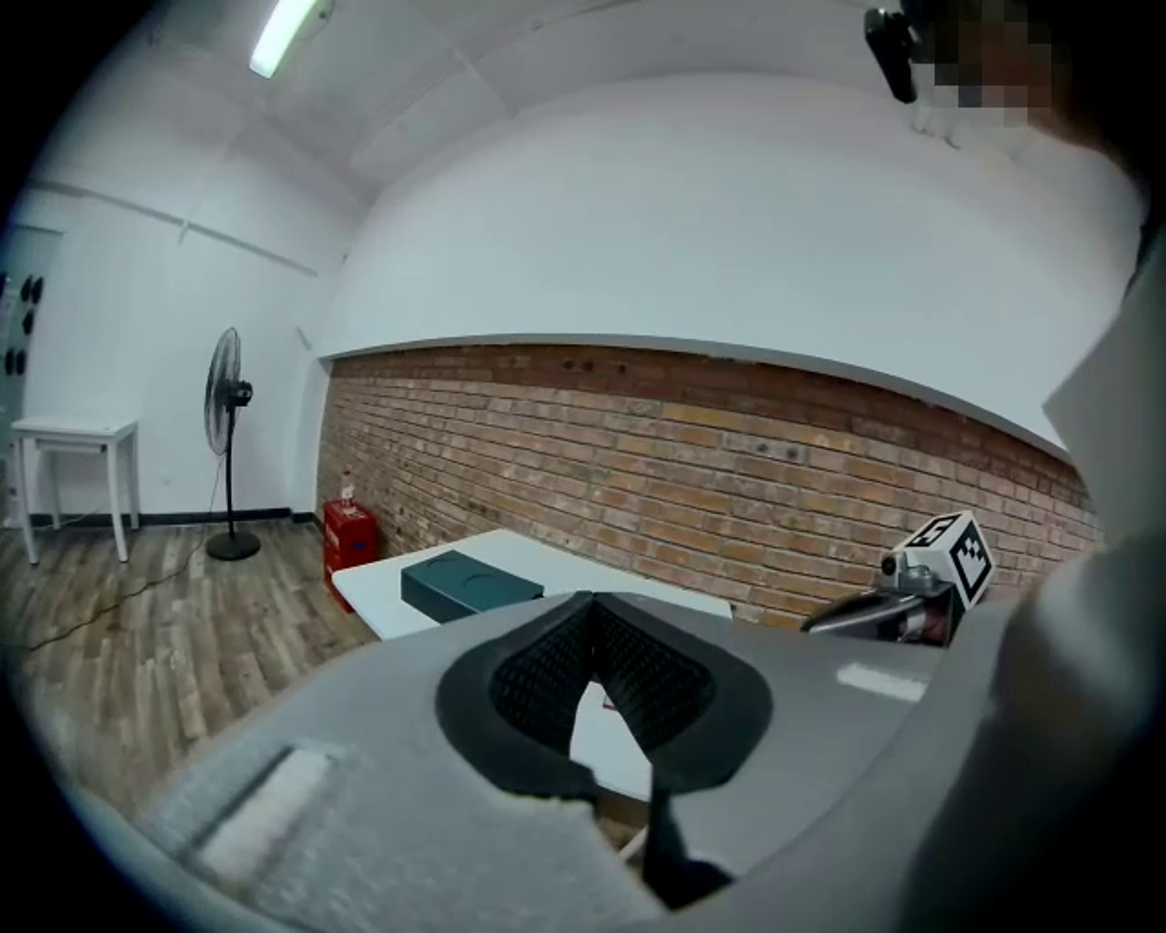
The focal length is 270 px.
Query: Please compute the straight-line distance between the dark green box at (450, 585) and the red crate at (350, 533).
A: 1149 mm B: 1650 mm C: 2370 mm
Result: A: 1149 mm
